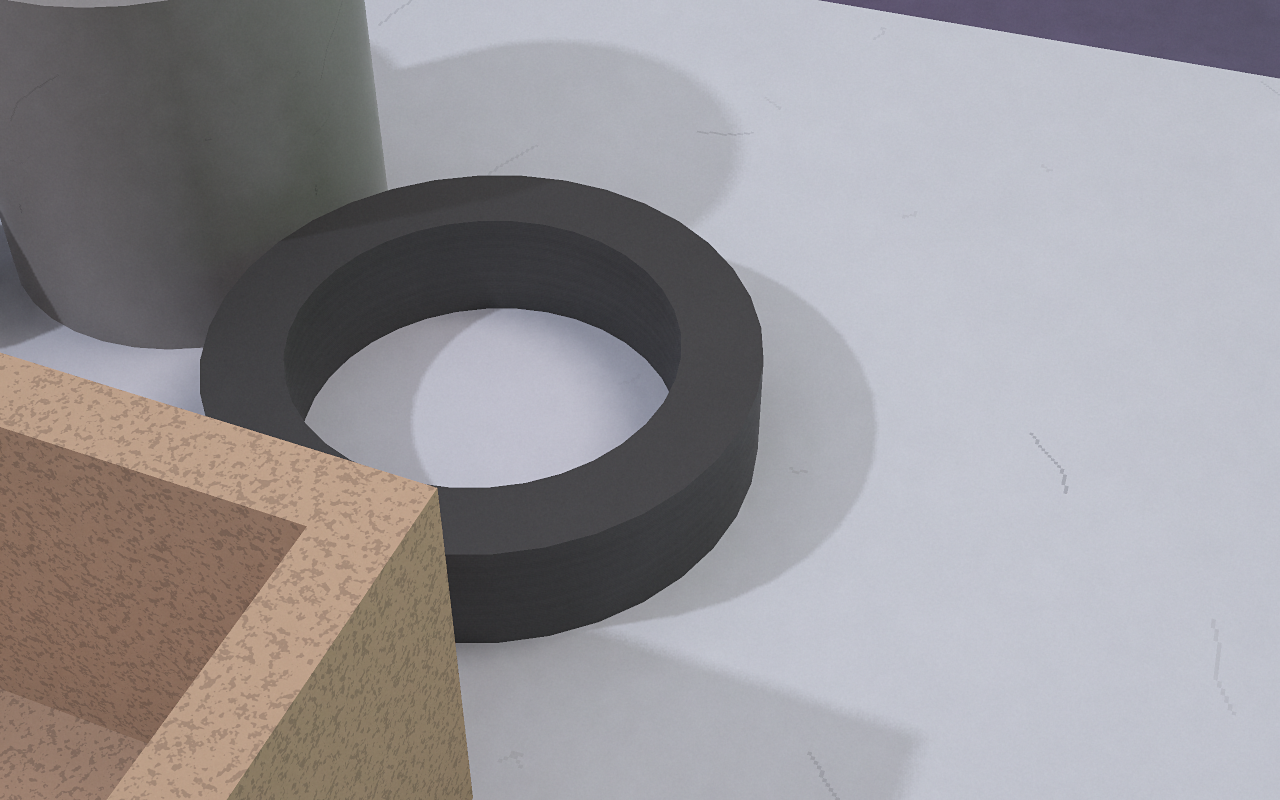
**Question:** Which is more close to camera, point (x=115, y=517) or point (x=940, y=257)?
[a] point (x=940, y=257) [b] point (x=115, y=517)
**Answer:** b

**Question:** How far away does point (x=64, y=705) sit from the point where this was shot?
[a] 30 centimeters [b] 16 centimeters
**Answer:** a

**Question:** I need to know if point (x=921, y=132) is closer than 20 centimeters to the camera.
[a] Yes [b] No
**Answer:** b

